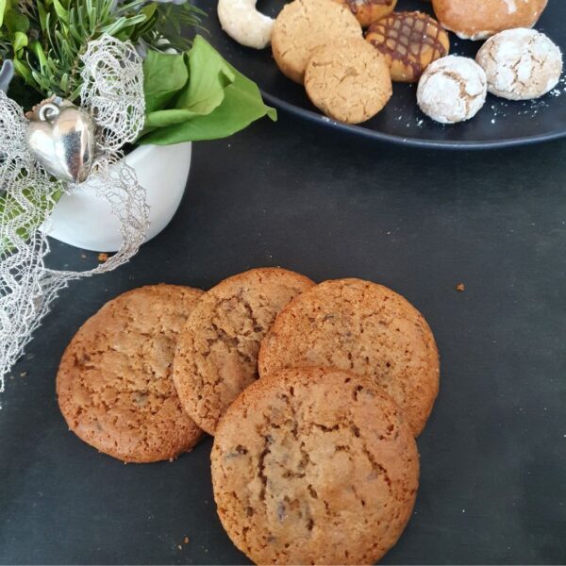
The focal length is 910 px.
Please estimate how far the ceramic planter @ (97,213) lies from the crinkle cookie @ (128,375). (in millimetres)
76
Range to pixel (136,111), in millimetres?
378
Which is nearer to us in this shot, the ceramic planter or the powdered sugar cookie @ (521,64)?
ceramic planter
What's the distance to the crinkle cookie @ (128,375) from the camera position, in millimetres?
421
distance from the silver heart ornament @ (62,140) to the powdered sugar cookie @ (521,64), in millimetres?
253
